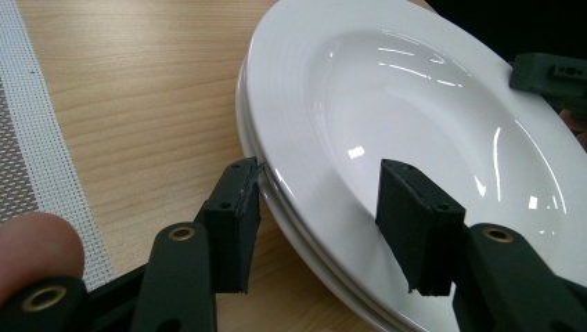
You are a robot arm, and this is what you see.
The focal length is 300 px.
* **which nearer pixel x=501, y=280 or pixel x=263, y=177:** pixel x=501, y=280
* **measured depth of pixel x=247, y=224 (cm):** 8
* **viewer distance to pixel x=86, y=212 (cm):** 11
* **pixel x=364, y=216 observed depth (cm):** 10
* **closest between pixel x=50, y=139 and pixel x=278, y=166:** pixel x=278, y=166
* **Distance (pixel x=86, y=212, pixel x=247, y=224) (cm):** 8
